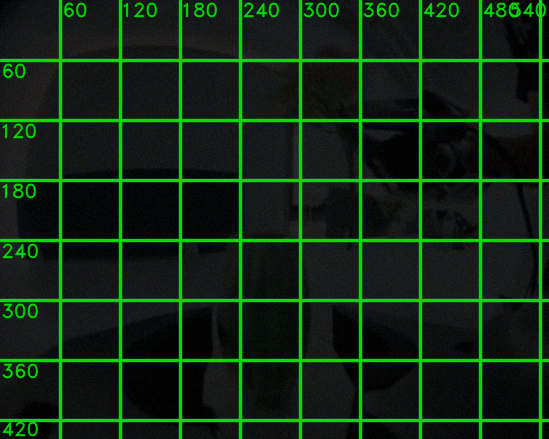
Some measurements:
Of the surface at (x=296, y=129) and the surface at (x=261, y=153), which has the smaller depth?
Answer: the surface at (x=261, y=153)
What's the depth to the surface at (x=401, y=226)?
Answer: 122.1 cm
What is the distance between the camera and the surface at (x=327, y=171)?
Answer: 92.1 cm
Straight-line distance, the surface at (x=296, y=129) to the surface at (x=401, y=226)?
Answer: 126.1 cm
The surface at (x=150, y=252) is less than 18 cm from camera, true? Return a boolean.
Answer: false
